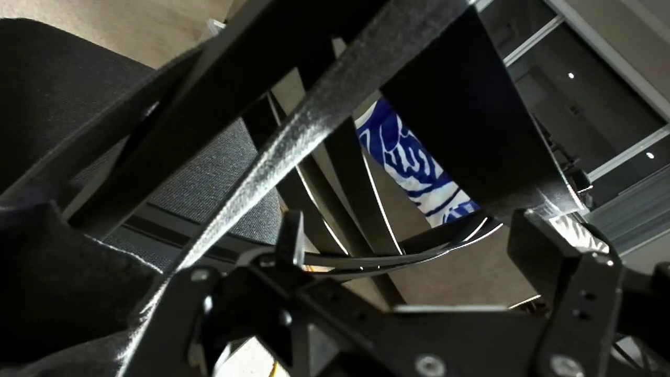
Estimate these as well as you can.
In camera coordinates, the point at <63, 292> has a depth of 23.6 centimeters.
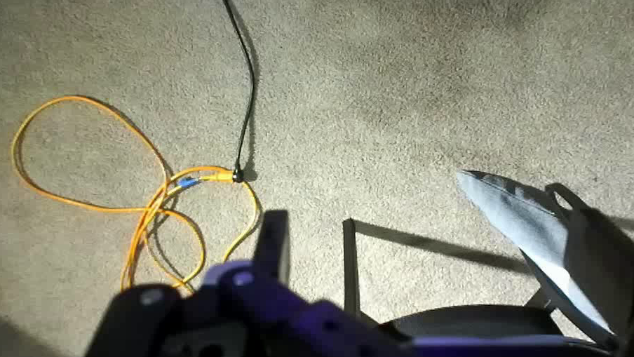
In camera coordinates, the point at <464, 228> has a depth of 136.1 centimeters.
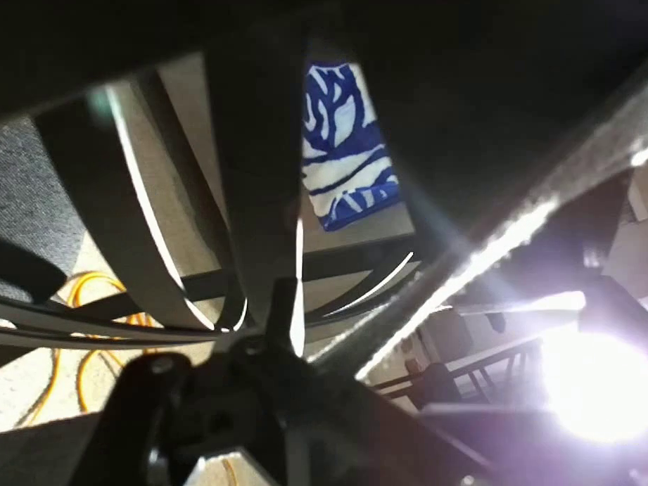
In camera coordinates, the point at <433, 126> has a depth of 10.0 centimeters.
